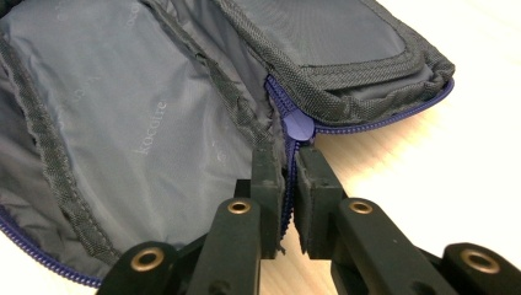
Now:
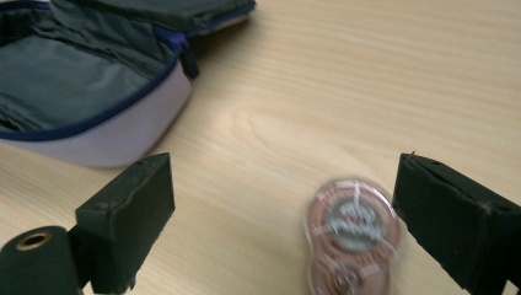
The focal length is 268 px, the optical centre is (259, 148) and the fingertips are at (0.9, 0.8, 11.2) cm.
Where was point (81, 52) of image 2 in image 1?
[166, 36]
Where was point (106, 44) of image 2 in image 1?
[202, 40]
